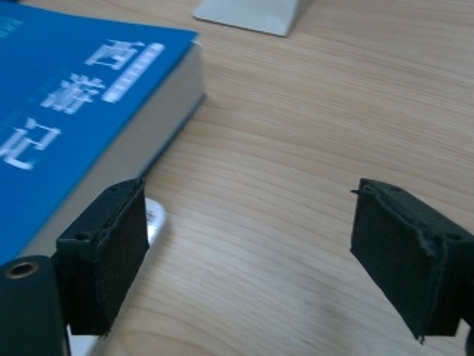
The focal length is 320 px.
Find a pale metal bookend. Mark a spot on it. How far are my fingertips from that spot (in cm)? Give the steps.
Where the fingertips would meet: at (248, 196), depth ≈ 11.2 cm
Pale metal bookend: at (268, 17), depth ≈ 24.3 cm
Forward = object depth − fingertip depth = 24.3 − 11.2 = 13.1 cm
Right of the fingertips ≈ 2.6 cm
Down from the fingertips ≈ -12.8 cm
Distance = √(forward² + right² + down²) = √(13.1² + 2.6² + (-12.8)²) = 18.5 cm
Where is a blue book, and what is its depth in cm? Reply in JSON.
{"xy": [57, 95], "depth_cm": 15.5}
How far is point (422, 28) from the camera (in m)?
0.22
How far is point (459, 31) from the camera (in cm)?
21.2
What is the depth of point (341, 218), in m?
0.15
